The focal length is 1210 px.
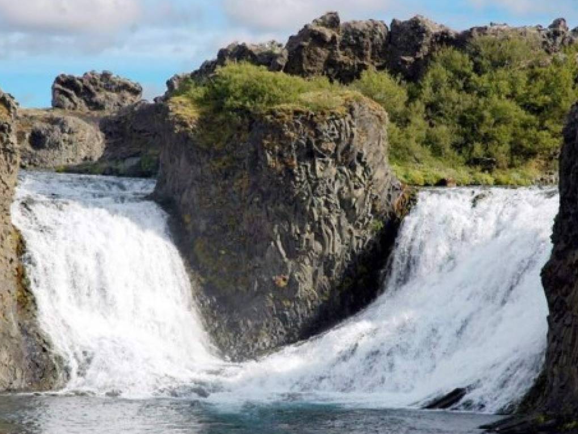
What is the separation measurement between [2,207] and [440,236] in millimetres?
18645

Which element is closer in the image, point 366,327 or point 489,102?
point 366,327

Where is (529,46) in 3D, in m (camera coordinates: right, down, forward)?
(15.14, -10.71, 76.05)

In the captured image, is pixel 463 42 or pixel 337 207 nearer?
pixel 337 207

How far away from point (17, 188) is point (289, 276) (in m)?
14.1

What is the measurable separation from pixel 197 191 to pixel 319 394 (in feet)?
44.5

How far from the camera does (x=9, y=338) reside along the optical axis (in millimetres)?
45598

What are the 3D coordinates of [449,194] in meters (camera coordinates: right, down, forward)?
(7.24, -1.00, 54.43)

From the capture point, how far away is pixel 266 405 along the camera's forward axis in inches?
1626

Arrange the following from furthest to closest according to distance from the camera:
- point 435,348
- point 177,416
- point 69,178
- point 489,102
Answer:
point 489,102 → point 69,178 → point 435,348 → point 177,416

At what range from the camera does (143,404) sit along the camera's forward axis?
1621 inches

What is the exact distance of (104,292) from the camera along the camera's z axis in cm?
5080

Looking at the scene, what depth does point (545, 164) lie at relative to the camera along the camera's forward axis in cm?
7169

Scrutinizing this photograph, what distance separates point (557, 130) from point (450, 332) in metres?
28.5

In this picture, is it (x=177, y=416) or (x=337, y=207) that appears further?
(x=337, y=207)

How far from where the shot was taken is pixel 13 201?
51410 mm

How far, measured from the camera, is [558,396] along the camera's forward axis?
34.4 meters

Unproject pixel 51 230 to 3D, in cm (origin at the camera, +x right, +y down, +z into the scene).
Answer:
(-1010, 55, 5125)

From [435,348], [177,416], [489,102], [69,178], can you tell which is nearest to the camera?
[177,416]

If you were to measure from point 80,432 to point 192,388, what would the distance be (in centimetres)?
1000

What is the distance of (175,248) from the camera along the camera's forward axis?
5432cm

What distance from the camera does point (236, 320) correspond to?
5212 cm

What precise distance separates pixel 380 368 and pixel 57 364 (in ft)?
40.5
